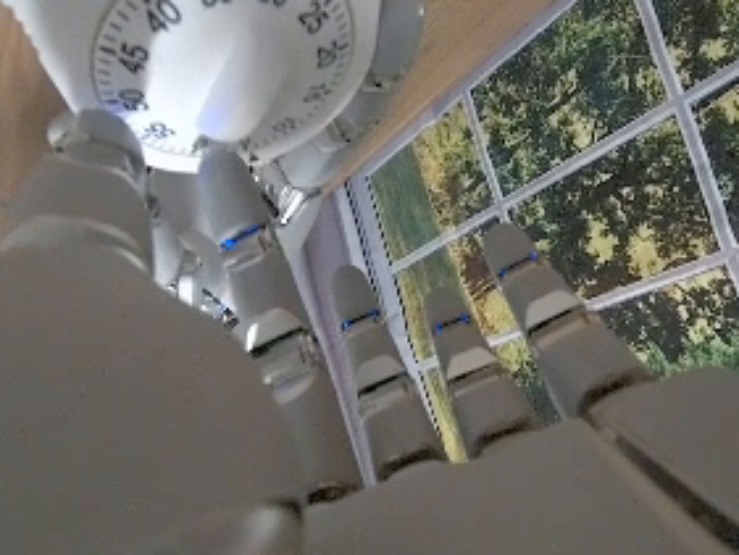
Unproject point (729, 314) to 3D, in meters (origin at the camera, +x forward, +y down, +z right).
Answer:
(0.524, 0.031, 0.314)

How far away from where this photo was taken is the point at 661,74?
21.60 inches

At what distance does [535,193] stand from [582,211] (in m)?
0.059

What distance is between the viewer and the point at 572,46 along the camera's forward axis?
0.610m

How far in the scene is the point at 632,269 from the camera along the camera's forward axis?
0.583 meters

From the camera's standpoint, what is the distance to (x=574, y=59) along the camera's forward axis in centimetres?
60.8

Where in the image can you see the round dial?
(222, 35)

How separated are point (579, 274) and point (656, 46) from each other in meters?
0.204

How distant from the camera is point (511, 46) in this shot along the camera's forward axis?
0.659 m

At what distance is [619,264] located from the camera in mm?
591

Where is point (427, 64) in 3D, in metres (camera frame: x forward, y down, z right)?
(0.654, -0.208, 0.061)

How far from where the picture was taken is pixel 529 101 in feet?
2.132

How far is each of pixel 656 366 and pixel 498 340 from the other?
0.598 ft

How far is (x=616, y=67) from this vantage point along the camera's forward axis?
57.7 cm
